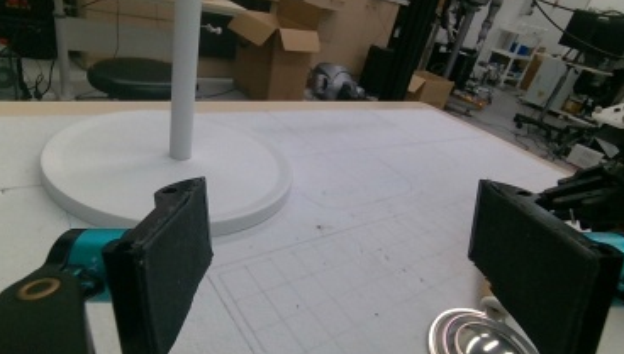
Is it pixel [519, 280] or pixel [5, 24] that's farther from the camera? Answer in a sentence.
Pixel [5, 24] is deeper.
Work out how far pixel [419, 46] is from the camera's viewpoint. A rough figure will do. Answer in a sentence.
The depth is 1.5 m.
For this photo, is pixel [594, 248] or pixel [336, 341] closer to the camera? Answer in a sentence.
That would be pixel [594, 248].
Measure pixel [419, 46] to pixel [336, 341], straight line. A rough figure will do. Tell me briefly.
Just about 1.5 m.
How far does pixel [275, 92] lie from the point of view of this shot? A rough figure will do. Answer in a sentence.
The camera is 2.4 m from pixel [275, 92].
Depth of pixel [297, 7] from the viewer? A rough figure will do. Tell me briefly.
About 2.6 m.
